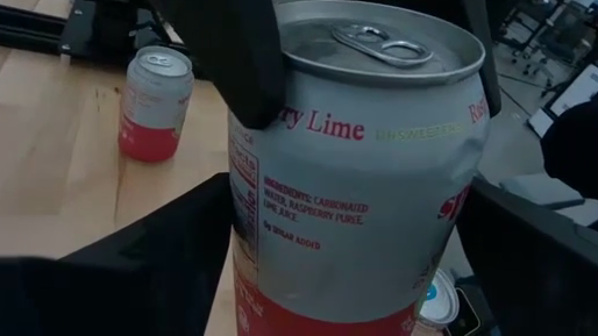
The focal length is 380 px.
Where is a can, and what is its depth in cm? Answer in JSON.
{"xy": [353, 174], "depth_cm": 7.1}
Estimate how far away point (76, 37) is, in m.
0.529
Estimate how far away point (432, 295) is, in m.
0.269
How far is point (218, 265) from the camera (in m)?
0.090
